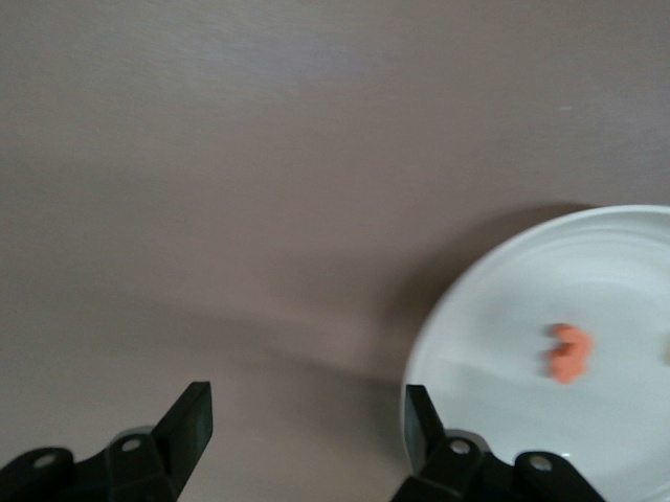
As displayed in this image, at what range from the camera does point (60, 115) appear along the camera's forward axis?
0.207 m

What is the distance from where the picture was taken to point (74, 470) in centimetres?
10.6

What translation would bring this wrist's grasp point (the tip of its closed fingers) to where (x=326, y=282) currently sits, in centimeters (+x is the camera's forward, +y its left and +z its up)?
(5.4, -0.5, 4.3)

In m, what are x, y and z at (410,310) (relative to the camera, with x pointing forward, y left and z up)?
(0.218, -0.039, -0.031)

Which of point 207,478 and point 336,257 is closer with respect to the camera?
point 336,257

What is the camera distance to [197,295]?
22.4 centimetres

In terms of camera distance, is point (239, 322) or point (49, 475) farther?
point (239, 322)

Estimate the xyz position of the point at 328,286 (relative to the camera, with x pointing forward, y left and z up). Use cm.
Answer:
(21.8, 0.5, -1.8)

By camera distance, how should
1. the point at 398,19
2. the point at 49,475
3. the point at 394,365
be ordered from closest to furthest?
the point at 49,475 → the point at 398,19 → the point at 394,365

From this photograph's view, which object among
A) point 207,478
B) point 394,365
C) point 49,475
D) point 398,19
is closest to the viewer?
point 49,475

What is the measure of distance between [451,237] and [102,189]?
18.6 centimetres

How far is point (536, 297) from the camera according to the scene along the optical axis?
0.207 m

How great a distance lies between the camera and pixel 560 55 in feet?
0.620

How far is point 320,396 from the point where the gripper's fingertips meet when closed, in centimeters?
7.3

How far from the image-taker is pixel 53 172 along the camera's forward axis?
0.213m

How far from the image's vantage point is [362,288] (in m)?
0.217

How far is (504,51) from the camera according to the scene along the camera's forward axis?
19.0 cm

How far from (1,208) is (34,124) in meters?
0.051

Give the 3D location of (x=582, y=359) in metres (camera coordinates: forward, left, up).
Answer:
(0.210, -0.128, -0.056)

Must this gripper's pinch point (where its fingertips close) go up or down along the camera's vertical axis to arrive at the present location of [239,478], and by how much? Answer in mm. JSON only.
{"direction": "down", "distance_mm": 80}

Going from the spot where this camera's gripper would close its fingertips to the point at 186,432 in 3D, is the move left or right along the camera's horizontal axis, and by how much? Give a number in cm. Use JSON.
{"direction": "left", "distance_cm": 3.7}

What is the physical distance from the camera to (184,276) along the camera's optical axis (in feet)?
0.728

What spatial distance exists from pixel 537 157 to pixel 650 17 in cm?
7.6

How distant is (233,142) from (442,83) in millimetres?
107

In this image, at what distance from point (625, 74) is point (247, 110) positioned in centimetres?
18.2

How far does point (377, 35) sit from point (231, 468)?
0.256m

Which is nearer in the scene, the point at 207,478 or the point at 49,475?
the point at 49,475
